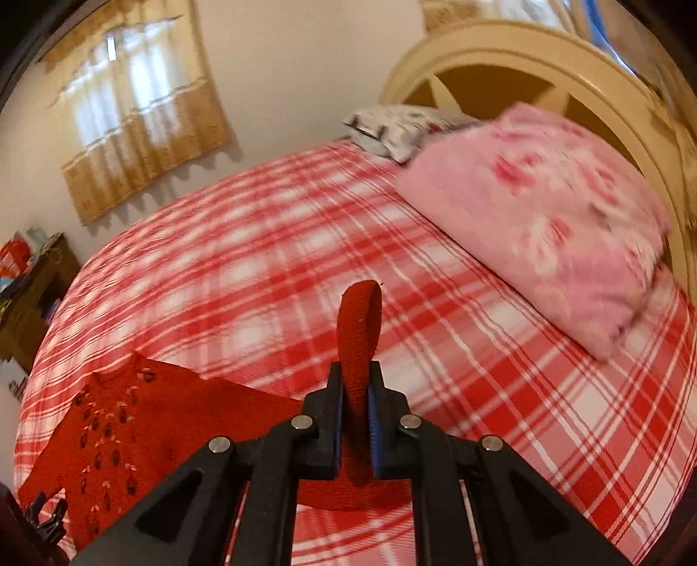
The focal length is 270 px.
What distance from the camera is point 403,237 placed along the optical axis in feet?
1.522

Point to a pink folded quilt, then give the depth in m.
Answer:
(544, 217), 0.294 m

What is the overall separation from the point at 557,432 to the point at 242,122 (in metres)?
2.163

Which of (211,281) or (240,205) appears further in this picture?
(240,205)

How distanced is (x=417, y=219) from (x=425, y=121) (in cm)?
44.0

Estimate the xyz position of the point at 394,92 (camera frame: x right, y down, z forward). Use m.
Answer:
(0.226, -1.065, 1.051)

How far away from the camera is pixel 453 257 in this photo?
40.8 centimetres

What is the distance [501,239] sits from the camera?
1.110 ft

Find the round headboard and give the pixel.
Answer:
(522, 57)

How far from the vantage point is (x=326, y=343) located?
335 mm

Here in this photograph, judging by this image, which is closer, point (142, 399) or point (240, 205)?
point (142, 399)

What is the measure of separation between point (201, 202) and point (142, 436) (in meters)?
0.917

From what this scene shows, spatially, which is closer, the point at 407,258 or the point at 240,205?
the point at 407,258

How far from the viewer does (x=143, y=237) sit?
31.11 inches

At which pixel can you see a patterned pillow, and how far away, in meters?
[392,130], 0.727 meters

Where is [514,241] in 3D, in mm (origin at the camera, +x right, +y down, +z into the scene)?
(231, -83, 320)

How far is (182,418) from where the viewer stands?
0.273 m

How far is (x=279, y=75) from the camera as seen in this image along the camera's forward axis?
4.401 ft

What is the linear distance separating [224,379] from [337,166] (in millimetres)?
752

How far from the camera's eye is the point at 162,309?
445 mm
